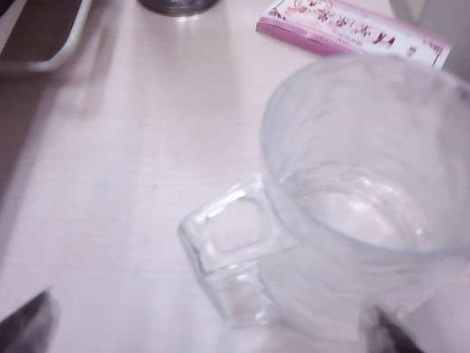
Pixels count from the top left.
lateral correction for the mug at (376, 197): right
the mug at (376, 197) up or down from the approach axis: down
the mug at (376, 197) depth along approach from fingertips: 0.105 metres
